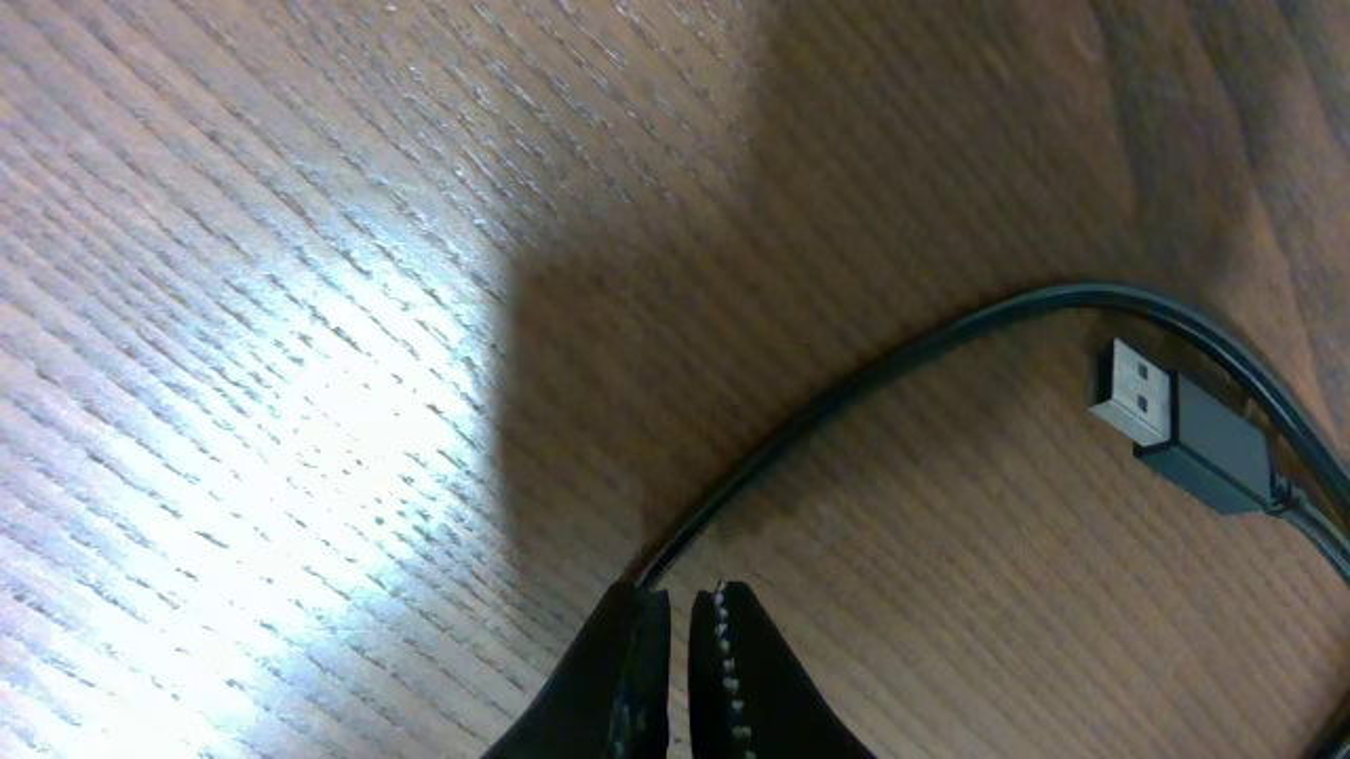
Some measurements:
Question: Range to the USB plug at (1159,401) (millimeters)? Tell me briefly.
Answer: Depth: 105mm.

Question: Range to the table at (256,254) (millimeters)? Tell me briefly.
Answer: Depth: 90mm.

Question: Jaw opening for the USB plug at (1159,401) (millimeters)? Tell me briefly.
Answer: Somewhere near 14mm.

Question: In three-dimensional space, how far apart are the USB plug at (1159,401) and the table at (256,254) (millimeters)? Tell me briefly.
Answer: ~133mm

